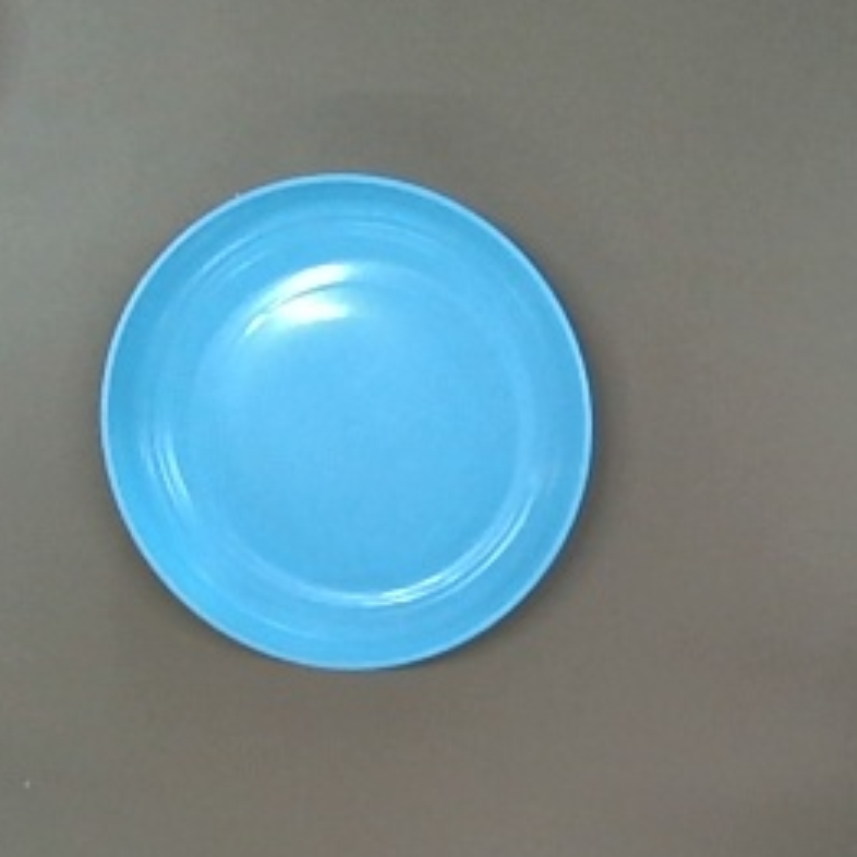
Query: Any idea how wide the blue plate is? Answer in a sentence.
Result: In reality, the blue plate is 19.8 cm wide.
Query: What's the camera depth reading for the blue plate? Answer in a sentence.
Result: Along the camera's viewing axis, the blue plate is 52.5 cm out.
